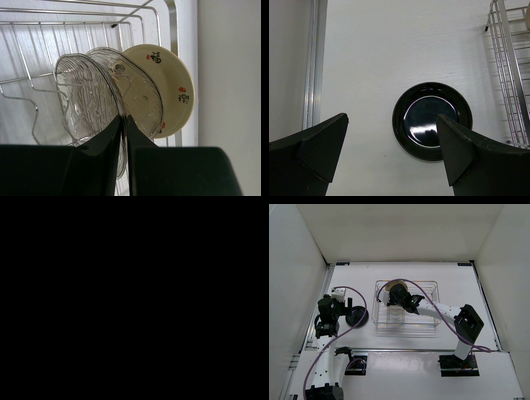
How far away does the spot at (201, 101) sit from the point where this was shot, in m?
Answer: 0.555 m
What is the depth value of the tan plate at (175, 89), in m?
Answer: 0.238 m
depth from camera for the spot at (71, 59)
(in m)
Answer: 0.173 m
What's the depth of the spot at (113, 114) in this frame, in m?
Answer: 0.161 m
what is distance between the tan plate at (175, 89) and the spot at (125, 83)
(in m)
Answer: 0.083 m
